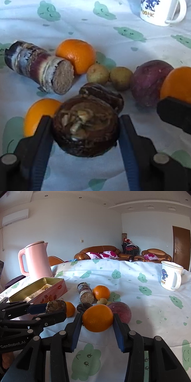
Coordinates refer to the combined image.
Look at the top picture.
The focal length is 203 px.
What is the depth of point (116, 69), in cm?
22.3
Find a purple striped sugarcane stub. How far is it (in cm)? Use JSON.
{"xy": [39, 65], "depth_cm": 20.0}
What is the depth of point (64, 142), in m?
0.102
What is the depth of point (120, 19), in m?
0.416
